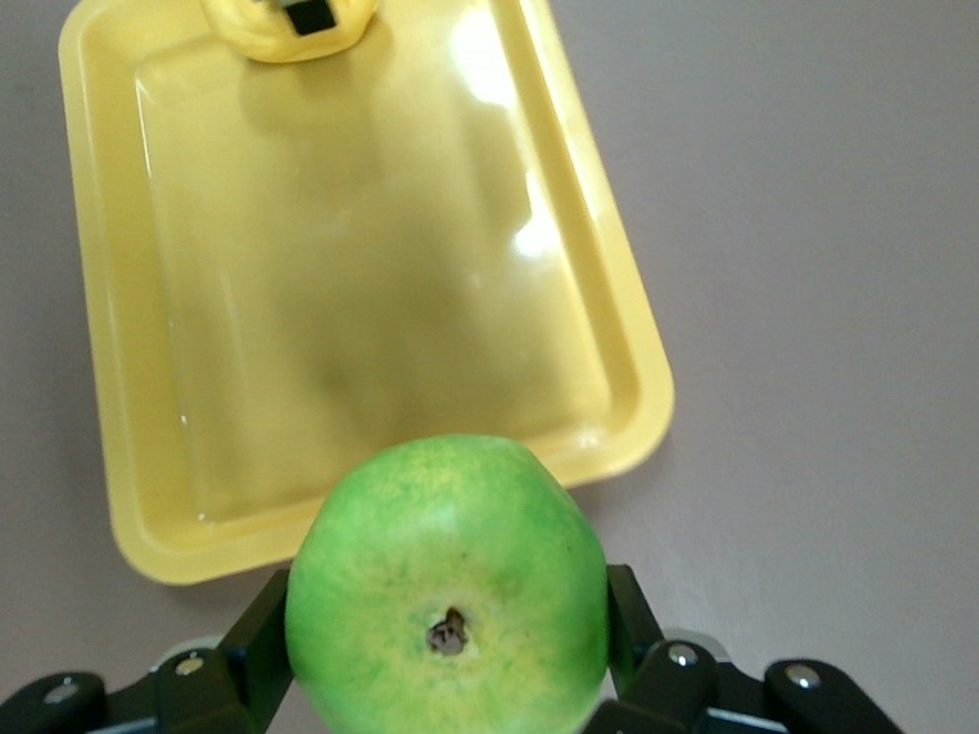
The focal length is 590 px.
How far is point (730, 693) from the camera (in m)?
0.10
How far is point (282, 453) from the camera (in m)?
0.29
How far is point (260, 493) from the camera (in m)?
0.29
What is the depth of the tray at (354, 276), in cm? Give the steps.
Physical size ≈ 26.2 cm
Opposite edges: (87, 298), (626, 237)
Apparent size = √((626 - 87)² + (298 - 237)²) = 542 px
Depth = focal length × physical size / apparent size = 590 × 26.2 / 542 = 28.5 cm
